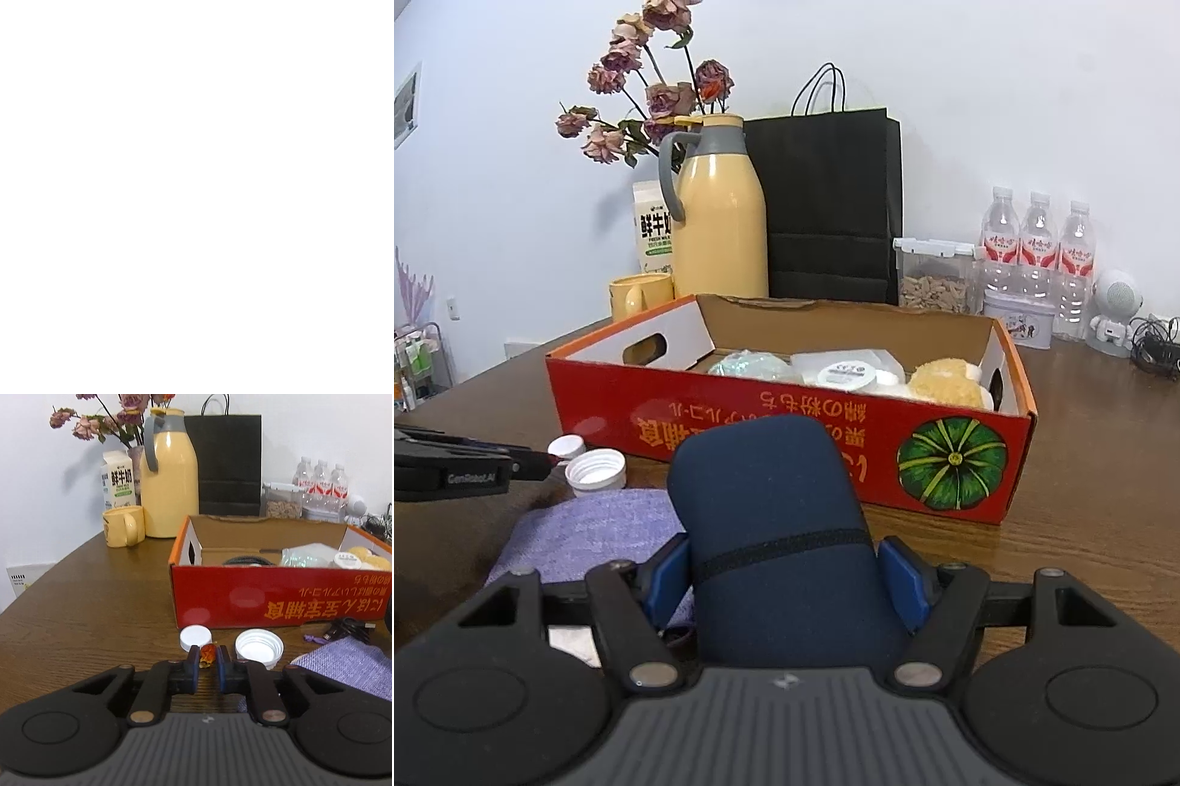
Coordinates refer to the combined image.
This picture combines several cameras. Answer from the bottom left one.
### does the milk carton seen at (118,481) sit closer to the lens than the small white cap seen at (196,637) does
Nope

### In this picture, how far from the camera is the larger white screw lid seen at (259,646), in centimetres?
18 centimetres

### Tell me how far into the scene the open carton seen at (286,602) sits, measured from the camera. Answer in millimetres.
203 millimetres

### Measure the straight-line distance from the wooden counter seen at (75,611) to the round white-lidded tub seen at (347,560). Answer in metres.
0.36 metres

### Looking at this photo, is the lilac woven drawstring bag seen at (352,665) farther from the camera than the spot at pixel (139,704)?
Yep

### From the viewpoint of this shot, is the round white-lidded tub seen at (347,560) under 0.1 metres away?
Nope

